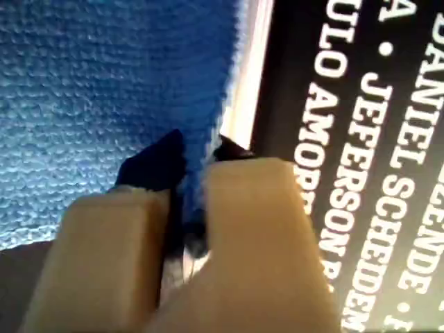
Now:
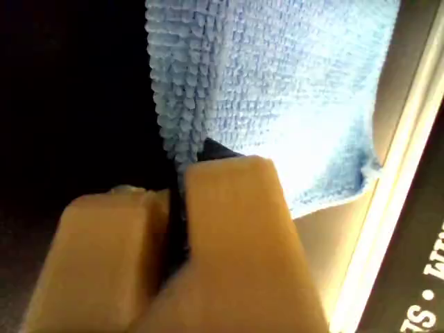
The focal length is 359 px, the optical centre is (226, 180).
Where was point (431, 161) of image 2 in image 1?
[272, 106]
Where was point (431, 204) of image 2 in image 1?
[278, 151]
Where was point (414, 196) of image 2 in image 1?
[261, 146]
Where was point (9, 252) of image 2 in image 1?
out of view
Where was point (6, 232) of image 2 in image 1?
out of view
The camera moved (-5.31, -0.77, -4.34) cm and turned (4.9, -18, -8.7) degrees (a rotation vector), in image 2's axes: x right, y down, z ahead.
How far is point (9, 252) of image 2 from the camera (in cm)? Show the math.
Match in image 1: out of view, so can't triangulate
Estimated depth ≈ 11.5 cm
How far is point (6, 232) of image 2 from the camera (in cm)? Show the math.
Match in image 1: out of view, so can't triangulate
Estimated depth ≈ 11.2 cm
